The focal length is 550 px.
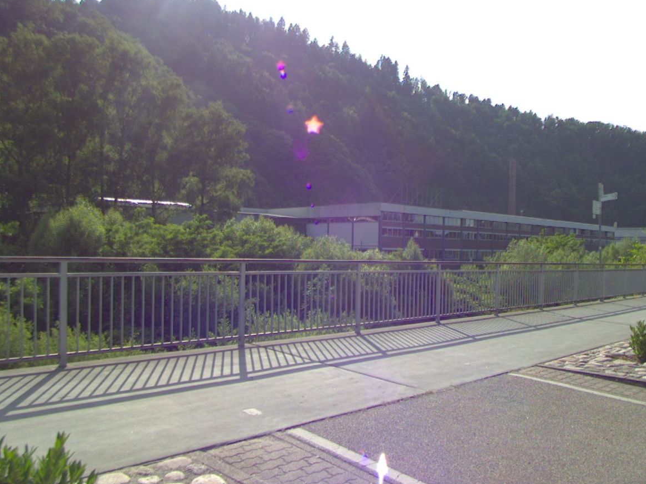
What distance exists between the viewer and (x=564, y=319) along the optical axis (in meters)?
12.1

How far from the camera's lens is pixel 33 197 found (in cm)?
5610

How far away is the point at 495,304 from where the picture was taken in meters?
12.7

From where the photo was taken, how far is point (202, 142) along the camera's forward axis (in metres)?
76.6

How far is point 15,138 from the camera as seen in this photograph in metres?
63.5

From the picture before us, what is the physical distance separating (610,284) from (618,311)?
408 centimetres

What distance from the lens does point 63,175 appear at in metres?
60.8

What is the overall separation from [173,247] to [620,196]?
2779 centimetres

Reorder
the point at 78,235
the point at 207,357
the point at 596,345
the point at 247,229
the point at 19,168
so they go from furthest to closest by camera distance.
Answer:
1. the point at 19,168
2. the point at 247,229
3. the point at 78,235
4. the point at 207,357
5. the point at 596,345

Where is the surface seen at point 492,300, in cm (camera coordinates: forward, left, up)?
(1251, -383, -129)

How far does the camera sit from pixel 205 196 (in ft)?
253

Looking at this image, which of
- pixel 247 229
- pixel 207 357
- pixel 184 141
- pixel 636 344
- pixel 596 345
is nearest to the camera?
pixel 636 344

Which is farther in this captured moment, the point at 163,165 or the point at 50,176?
the point at 163,165

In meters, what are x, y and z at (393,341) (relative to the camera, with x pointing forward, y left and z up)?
(8.50, -1.09, -1.47)

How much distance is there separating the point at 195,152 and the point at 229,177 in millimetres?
8673

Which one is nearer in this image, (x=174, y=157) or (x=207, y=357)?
(x=207, y=357)

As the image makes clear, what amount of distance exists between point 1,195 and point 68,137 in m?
9.41

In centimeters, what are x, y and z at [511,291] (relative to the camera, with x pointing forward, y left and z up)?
(1323, -451, -115)

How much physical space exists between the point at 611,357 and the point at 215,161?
73.9 metres

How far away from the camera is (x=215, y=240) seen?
38216mm

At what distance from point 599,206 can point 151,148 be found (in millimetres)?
62288

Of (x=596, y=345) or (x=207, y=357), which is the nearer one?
(x=596, y=345)

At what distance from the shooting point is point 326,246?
143 feet
